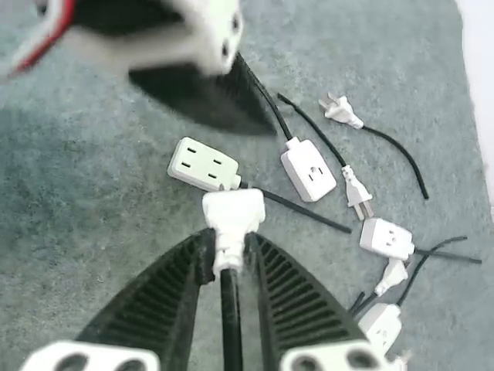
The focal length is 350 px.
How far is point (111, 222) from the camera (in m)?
0.254
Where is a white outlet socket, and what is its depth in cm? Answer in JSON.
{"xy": [201, 165], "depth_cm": 26.4}
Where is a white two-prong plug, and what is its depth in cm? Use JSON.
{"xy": [233, 214], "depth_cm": 13.1}
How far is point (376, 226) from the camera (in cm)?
33.0
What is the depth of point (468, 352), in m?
0.395
